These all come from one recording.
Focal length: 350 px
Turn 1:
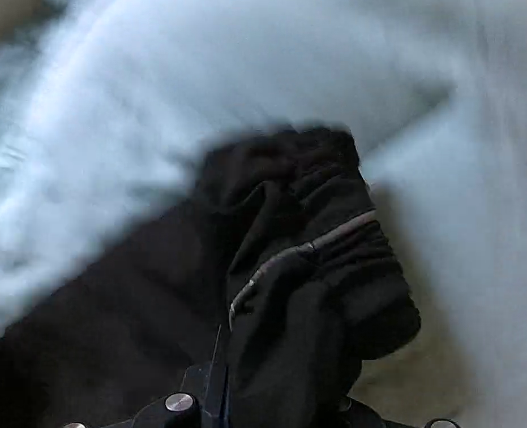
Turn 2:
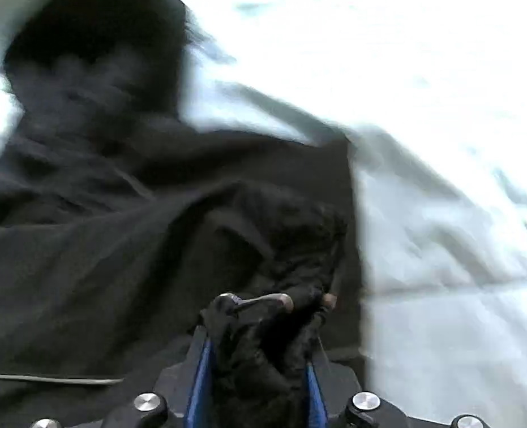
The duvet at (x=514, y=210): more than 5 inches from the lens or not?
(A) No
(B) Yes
B
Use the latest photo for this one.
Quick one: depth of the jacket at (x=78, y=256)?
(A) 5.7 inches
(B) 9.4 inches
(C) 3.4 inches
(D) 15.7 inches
B
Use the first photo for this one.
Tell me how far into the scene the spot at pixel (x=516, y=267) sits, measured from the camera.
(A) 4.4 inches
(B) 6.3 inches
A
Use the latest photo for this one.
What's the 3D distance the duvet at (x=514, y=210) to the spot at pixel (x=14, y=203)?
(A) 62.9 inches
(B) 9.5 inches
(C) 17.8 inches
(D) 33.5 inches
C
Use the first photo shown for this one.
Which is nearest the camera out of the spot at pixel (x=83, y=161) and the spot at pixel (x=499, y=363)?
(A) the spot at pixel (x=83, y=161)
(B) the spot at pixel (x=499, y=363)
B
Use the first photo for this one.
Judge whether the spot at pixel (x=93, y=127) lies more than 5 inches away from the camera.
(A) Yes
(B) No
A
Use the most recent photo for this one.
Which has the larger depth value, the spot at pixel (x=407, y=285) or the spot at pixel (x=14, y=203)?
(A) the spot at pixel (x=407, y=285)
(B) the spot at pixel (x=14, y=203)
B
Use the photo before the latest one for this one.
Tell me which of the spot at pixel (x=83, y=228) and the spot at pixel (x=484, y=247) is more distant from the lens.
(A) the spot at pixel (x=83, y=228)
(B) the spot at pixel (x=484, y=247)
A
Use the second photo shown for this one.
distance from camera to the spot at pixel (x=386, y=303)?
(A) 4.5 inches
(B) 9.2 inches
B
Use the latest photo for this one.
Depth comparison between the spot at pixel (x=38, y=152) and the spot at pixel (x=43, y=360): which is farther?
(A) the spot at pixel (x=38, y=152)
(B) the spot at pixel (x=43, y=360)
A
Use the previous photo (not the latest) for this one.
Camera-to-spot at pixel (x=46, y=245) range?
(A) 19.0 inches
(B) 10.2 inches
B
